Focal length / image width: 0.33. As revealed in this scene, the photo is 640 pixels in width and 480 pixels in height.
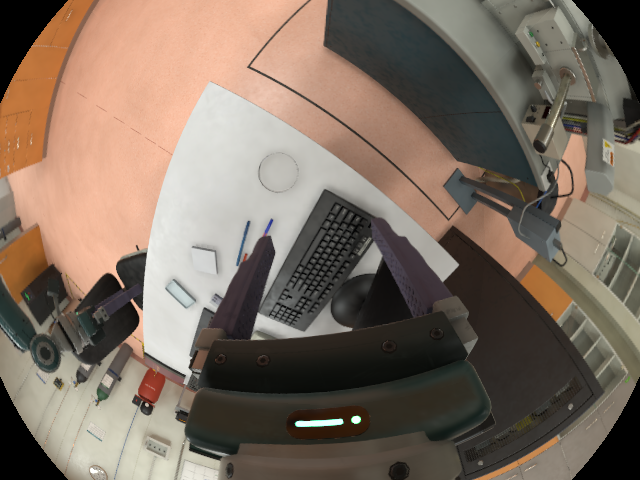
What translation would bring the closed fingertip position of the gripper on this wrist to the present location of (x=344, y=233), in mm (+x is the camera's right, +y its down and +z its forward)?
(55, -12, 311)

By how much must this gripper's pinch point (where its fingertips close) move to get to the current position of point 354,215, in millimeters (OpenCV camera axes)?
(76, -52, 296)

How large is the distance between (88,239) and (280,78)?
2.518 metres

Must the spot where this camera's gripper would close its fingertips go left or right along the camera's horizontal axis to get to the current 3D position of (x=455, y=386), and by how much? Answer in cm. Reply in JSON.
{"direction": "right", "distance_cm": 3.1}

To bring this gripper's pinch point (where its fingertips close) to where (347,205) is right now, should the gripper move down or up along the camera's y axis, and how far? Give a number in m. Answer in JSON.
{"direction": "up", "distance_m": 0.073}

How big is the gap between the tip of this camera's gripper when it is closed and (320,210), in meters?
0.302

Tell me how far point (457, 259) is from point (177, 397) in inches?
170.76

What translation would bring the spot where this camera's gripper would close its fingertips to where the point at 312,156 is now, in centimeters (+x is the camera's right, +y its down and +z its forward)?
(-1.8, -17.5, 25.4)

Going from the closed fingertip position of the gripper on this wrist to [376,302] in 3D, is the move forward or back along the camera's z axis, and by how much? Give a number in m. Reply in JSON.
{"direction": "forward", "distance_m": 0.188}

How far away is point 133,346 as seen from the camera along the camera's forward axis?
7.069ft

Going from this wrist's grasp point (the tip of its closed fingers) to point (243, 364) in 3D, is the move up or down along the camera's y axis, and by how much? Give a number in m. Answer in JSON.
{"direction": "down", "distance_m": 0.041}

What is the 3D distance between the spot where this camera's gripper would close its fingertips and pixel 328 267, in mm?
366

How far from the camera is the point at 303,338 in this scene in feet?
0.197

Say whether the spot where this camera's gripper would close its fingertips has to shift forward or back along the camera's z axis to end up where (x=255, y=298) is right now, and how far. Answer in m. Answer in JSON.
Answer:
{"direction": "back", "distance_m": 0.056}

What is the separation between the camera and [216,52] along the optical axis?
0.771 meters

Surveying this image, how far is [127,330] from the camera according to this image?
0.779 metres

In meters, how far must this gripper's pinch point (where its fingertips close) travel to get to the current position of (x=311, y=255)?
0.348

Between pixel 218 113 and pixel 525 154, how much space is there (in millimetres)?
933

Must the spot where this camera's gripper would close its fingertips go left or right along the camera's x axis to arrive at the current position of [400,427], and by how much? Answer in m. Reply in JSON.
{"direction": "right", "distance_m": 0.016}

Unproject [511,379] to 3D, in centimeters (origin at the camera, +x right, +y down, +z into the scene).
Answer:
(79.0, 57.5, 46.0)
